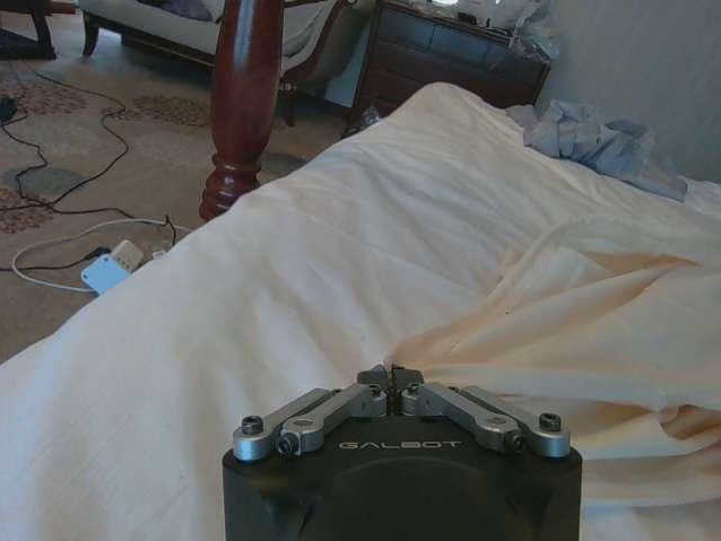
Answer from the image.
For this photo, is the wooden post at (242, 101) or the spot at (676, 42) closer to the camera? The wooden post at (242, 101)
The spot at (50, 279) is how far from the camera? 46.5 inches
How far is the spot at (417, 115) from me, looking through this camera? 37.9 inches
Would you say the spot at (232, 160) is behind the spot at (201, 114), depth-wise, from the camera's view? No
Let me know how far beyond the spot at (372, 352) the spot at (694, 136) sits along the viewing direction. 110.9 inches
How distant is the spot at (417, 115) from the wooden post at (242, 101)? 17.4 inches
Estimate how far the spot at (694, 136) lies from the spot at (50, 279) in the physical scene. 150.3 inches
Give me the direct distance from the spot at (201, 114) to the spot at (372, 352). 108.2 inches
